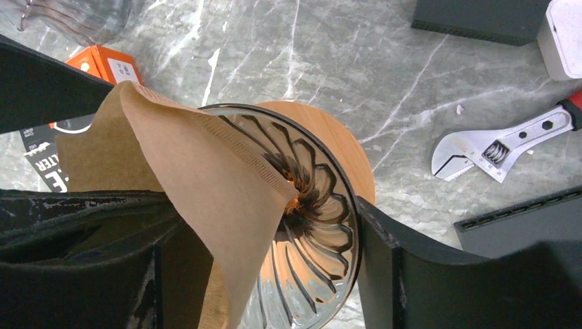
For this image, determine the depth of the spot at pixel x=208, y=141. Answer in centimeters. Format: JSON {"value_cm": 11.2}
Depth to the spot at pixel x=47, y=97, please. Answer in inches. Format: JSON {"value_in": 5.3}
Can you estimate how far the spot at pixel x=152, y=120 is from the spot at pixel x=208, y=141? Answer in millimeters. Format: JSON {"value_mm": 22}
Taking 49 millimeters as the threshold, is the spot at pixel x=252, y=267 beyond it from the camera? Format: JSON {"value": true}
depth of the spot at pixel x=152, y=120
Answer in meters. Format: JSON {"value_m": 0.096}
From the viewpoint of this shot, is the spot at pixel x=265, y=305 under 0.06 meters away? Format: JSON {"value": false}
